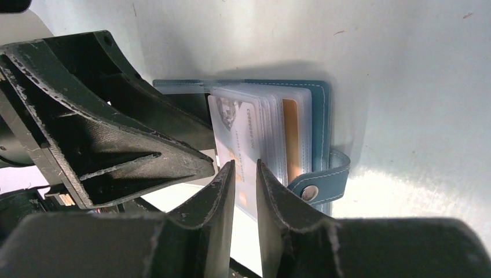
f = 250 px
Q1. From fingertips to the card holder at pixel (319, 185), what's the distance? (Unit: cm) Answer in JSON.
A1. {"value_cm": 4.5}

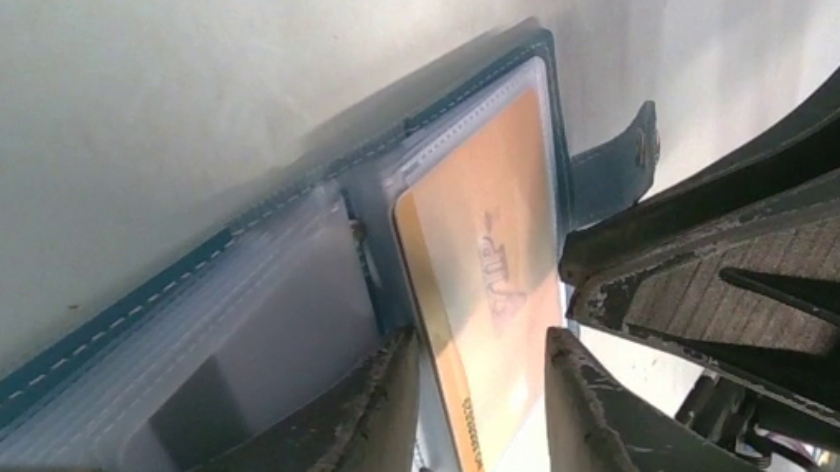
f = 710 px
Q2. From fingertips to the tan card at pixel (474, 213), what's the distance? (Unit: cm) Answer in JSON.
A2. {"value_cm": 2.7}

